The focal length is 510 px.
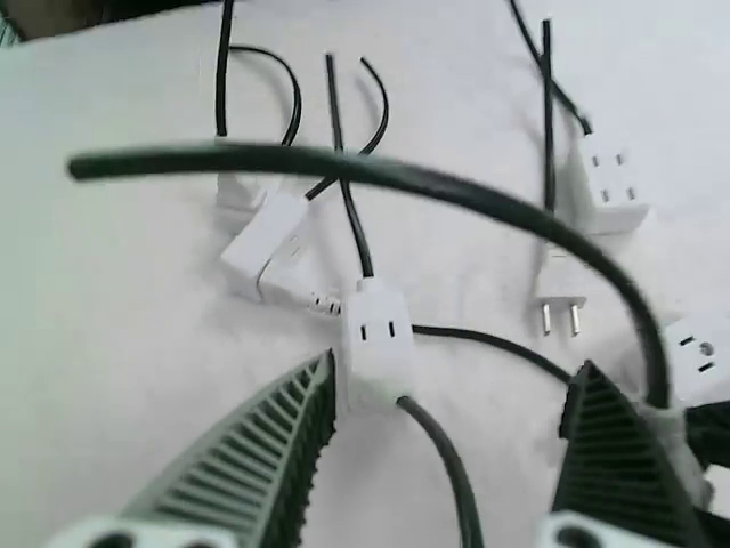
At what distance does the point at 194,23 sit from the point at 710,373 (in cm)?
38.6

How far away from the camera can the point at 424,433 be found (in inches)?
8.64

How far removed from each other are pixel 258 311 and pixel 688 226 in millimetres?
217

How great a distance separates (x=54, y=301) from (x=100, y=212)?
0.189 ft

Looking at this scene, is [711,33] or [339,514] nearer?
[339,514]

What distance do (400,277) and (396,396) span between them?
0.070m

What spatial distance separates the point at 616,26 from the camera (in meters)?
0.331

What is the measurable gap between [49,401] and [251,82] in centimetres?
22.2

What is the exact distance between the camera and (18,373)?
9.97 inches

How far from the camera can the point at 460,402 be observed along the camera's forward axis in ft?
0.735

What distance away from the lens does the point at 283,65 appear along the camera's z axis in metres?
0.337

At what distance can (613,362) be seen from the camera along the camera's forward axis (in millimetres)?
226

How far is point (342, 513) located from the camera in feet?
0.680

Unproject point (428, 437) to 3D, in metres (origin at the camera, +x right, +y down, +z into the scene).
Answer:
(0.026, 0.068, 0.218)

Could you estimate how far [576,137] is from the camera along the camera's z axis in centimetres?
29.0

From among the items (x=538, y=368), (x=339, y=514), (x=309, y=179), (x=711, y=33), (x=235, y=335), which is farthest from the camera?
(x=711, y=33)

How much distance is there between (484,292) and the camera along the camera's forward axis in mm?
249

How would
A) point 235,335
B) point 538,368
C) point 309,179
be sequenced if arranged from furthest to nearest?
1. point 309,179
2. point 235,335
3. point 538,368

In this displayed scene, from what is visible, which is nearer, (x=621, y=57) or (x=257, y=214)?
(x=257, y=214)

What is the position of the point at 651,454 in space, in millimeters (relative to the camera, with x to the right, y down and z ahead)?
(50, 32, 91)

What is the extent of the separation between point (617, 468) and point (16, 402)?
0.862 feet

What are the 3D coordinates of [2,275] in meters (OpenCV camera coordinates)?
(-0.200, 0.000, 0.284)

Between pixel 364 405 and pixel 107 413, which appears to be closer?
pixel 364 405
